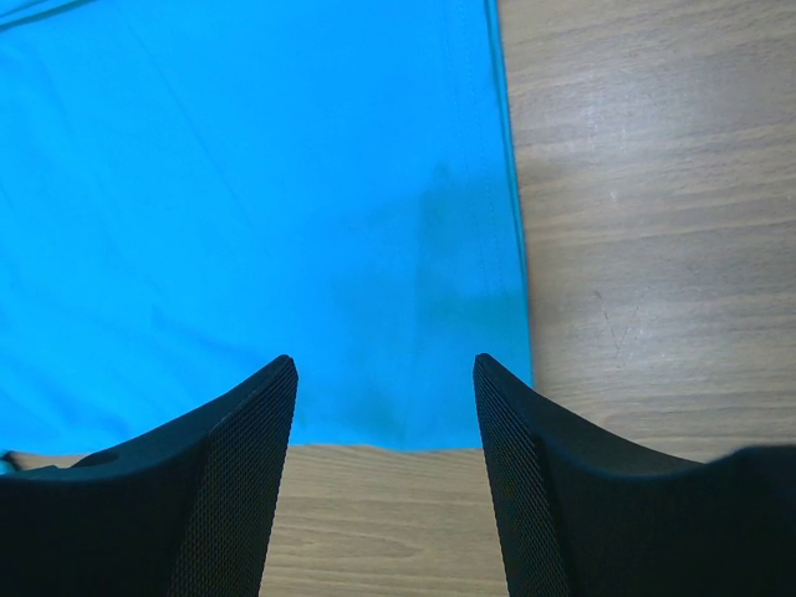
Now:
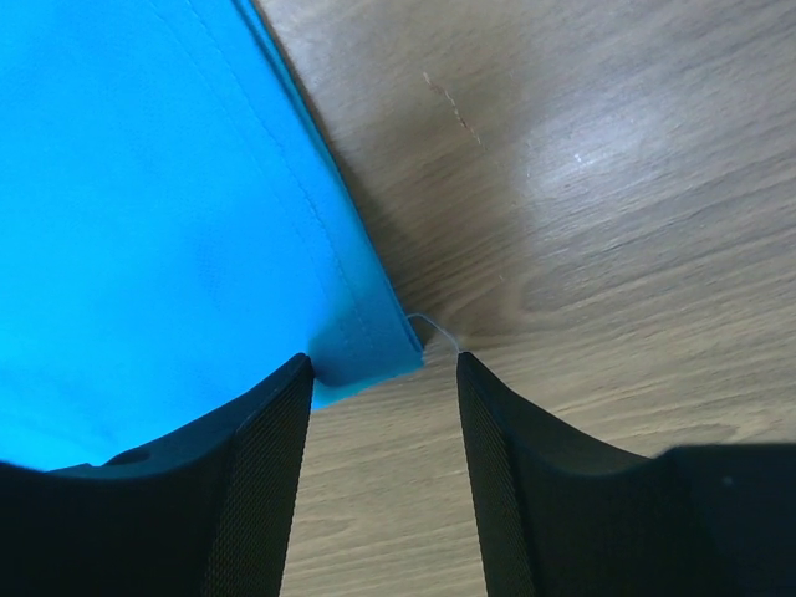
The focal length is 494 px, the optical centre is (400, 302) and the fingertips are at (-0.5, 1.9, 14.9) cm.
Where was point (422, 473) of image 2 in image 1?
[489, 527]
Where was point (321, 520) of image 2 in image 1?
[396, 542]
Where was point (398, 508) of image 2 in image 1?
[459, 551]
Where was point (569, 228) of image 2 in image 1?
[645, 391]
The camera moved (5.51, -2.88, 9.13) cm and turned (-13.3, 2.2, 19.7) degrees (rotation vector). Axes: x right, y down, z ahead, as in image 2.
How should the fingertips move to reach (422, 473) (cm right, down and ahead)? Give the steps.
In image 1: (489, 527)
Lens distortion: small
Corrected for the turn = (489, 527) rotated by (13.3, -2.2, -19.7) degrees = (511, 365)
Shift in y = 365 - 473 = -108 px
Pixels from centre = 365 - 302 = 63 px
Depth = (focal length * move down - pixels from centre * move ahead) / shift = (494 * (-2.88) - 63 * 9.13) / (-108) = (-1422.72 - 575.19) / (-108) = -1997.91 / (-108) = 18.5 cm
Right of the camera = (x - centre x) * depth / focal length = (422 - 400) * 18.5 / 494 = 0.8 cm
Down from the camera = (y - centre y) * depth / focal length = (473 - 302) * 18.5 / 494 = 6.4 cm
From the fingertips = (right, down, depth) - fingertips = (0.8, 6.4, 18.5) - (-0.5, 1.9, 14.9) = (1.3, 4.5, 3.6) cm
Between the fingers? no
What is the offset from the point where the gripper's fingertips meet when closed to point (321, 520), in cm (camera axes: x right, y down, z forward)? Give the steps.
In image 1: (396, 542)
Lens distortion: small
Corrected for the turn = (396, 542) rotated by (13.3, -2.2, -19.7) degrees = (435, 406)
Shift in x = 435 - 321 = 114 px
Pixels from centre = 435 - 400 = 35 px
Depth = (focal length * move right - pixels from centre * move ahead) / shift = (494 * 5.51 - 35 * 9.13) / 114 = (2721.94 - 319.55) / 114 = 2402.39 / 114 = 21.1 cm
Right of the camera = (x - centre x) * depth / focal length = (321 - 400) * 21.1 / 494 = -3.4 cm
Down from the camera = (y - centre y) * depth / focal length = (520 - 302) * 21.1 / 494 = 9.3 cm
From the fingertips = (right, down, depth) - fingertips = (-3.4, 9.3, 21.1) - (-0.5, 1.9, 14.9) = (-2.9, 7.4, 6.2) cm
Between the fingers? no
